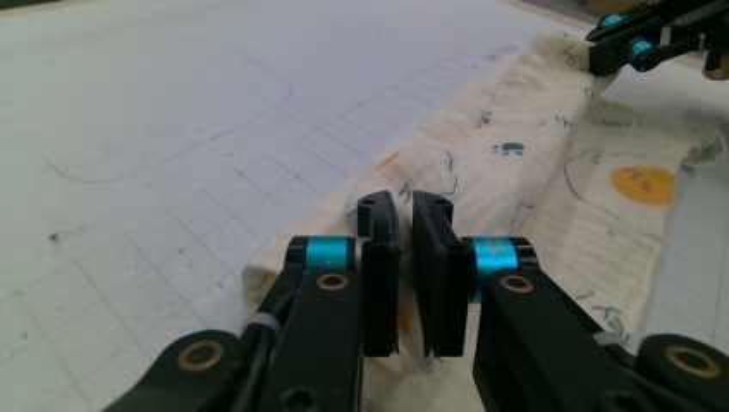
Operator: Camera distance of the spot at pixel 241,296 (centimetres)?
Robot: I'd say 14.8 centimetres.
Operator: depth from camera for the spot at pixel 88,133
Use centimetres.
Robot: 20.5 centimetres.
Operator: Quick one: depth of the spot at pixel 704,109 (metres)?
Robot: Somewhere near 0.308 metres.
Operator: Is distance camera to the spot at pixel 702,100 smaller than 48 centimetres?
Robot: Yes
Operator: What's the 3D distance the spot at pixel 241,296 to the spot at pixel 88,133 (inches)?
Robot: It comes to 5.6 inches.
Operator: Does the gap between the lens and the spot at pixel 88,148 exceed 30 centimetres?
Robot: No
